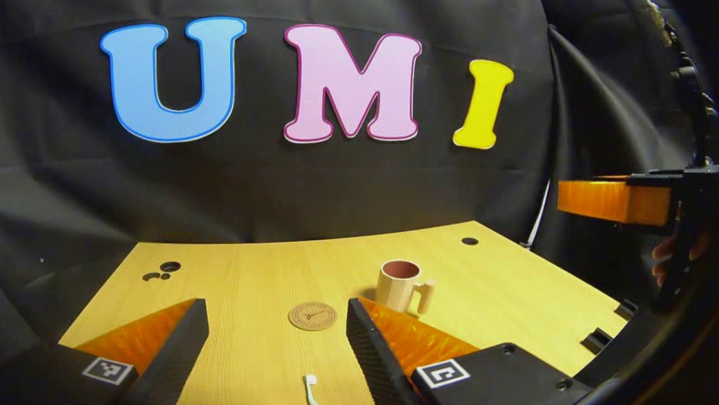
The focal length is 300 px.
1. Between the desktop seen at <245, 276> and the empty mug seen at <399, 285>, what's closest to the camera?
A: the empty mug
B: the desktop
A
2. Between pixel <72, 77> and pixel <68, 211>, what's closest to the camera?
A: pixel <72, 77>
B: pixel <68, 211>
A
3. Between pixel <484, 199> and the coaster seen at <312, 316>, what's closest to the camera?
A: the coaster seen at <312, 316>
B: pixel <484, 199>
A
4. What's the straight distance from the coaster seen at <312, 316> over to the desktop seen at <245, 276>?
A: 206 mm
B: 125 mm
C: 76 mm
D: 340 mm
A
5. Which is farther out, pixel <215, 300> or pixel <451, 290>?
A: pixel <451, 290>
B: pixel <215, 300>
A
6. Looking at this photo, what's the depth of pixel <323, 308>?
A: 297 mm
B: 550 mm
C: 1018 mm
B
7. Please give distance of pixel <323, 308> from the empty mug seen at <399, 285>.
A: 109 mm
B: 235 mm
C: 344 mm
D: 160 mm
D
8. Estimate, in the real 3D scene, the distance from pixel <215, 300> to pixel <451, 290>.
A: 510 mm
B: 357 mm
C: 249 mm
A
